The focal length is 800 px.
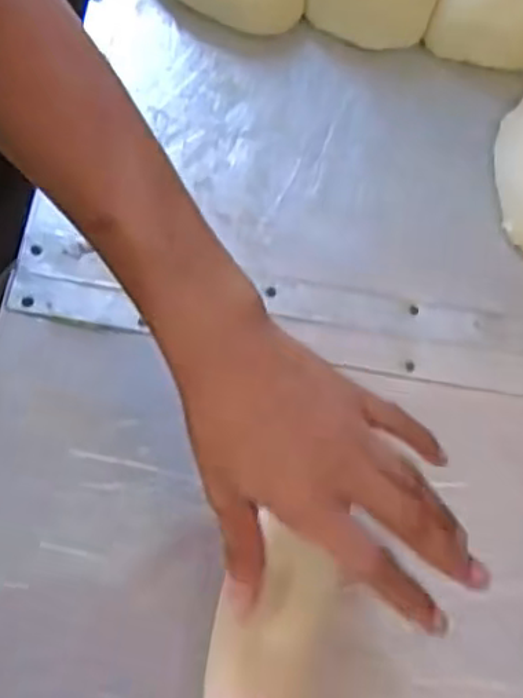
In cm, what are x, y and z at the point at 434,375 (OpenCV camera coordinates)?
(10.7, 1.2, 51.8)

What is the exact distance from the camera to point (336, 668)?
47.7 cm

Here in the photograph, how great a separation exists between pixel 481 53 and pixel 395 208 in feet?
0.45

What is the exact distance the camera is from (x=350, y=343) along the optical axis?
0.52 meters

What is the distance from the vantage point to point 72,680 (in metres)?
0.46

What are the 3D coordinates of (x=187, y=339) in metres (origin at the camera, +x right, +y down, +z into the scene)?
(-0.032, -0.006, 0.357)

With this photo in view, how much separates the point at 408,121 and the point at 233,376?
11.00 inches

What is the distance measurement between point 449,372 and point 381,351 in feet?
0.14

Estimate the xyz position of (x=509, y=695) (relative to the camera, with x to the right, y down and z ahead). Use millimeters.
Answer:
(131, 174, 486)

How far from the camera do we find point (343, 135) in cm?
53.9

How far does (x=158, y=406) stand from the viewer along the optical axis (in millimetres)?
492

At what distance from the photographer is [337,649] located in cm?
47.9

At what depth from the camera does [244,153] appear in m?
0.53

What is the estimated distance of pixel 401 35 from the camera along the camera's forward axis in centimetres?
56.8

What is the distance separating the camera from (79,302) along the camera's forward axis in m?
0.50

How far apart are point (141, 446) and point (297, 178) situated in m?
0.20
